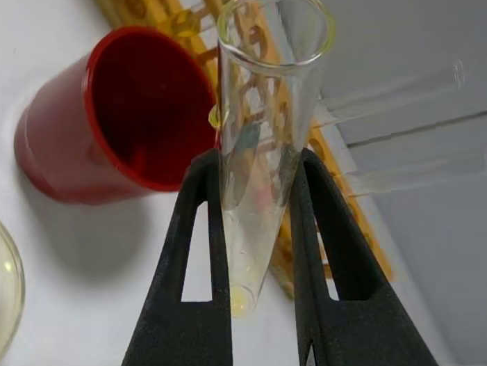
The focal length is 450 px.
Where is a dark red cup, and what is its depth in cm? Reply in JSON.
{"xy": [91, 117], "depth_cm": 19.0}
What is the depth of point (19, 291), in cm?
24.0
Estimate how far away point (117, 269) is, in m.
0.287
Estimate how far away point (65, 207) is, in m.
0.269
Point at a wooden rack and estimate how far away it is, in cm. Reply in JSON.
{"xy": [137, 1], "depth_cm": 32.2}
